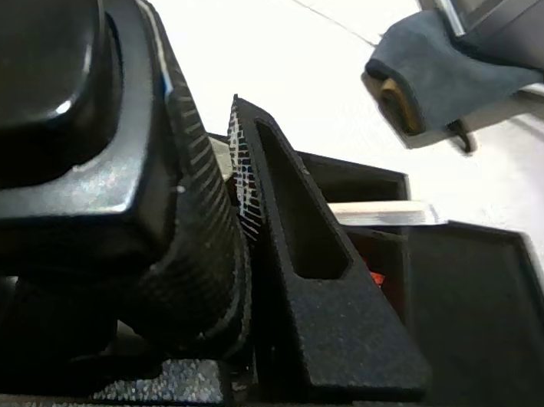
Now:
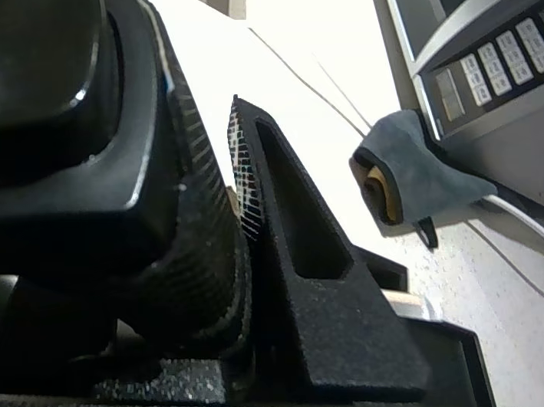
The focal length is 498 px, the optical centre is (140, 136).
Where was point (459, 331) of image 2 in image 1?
[505, 235]
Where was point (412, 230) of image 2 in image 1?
[443, 137]
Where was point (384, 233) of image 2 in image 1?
[408, 145]
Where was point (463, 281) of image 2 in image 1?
[511, 182]
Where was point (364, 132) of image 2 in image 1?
[374, 42]
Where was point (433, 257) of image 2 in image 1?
[473, 161]
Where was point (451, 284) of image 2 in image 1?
[496, 187]
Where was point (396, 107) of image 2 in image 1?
[412, 9]
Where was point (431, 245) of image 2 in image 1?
[468, 149]
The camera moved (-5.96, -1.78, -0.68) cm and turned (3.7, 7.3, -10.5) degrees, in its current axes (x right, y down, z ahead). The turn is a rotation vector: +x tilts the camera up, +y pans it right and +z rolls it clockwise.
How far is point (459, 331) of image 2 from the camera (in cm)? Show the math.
In image 1: (505, 235)
Lens distortion: small
Without the rotation = (505, 235) rotated by (-3.7, -7.3, 10.5) degrees = (396, 316)
Shift in x = 396 - 459 = -63 px
Pixels from centre = 396 - 140 = 256 px
Depth = (focal length * move right - pixels from centre * move ahead) / shift = (498 * (-5.96) - 256 * (-0.68)) / (-63) = (-2968.08 - (-174.08)) / (-63) = -2794 / (-63) = 44.3 cm
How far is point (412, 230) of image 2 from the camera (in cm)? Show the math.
In image 1: (443, 137)
Lens distortion: small
Without the rotation = (443, 137) rotated by (-3.7, -7.3, 10.5) degrees = (356, 214)
Shift in x = 356 - 412 = -56 px
Pixels from centre = 356 - 140 = 216 px
Depth = (focal length * move right - pixels from centre * move ahead) / shift = (498 * (-5.96) - 216 * (-0.68)) / (-56) = (-2968.08 - (-146.88)) / (-56) = -2821.2 / (-56) = 50.4 cm
